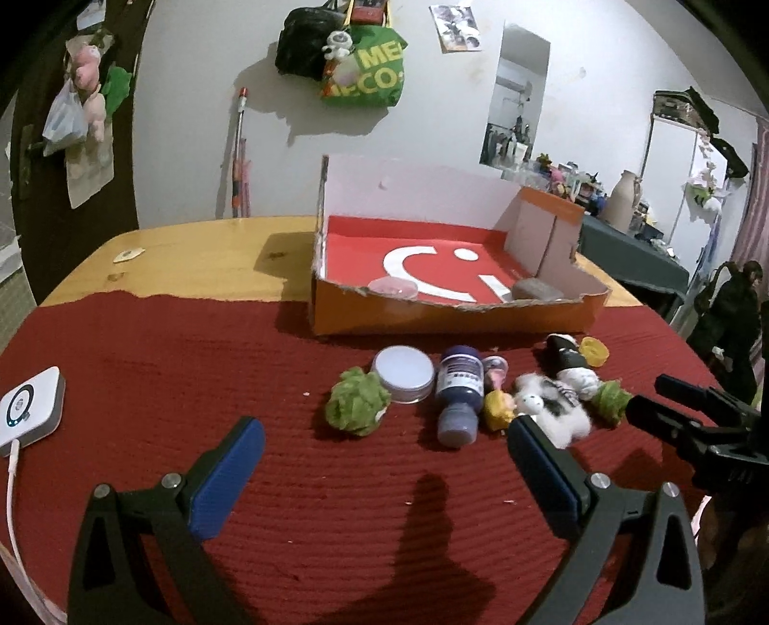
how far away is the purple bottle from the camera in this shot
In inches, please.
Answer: About 6.1 in.
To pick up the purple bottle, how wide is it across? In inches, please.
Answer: It measures about 1.1 in.
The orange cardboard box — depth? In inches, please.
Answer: About 8.1 in from the camera.
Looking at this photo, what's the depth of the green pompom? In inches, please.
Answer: Depth: 5.6 in.
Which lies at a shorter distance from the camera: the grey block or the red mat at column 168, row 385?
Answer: That's the red mat.
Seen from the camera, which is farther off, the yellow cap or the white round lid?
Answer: the yellow cap
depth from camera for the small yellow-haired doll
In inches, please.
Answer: The depth is 6.2 in.
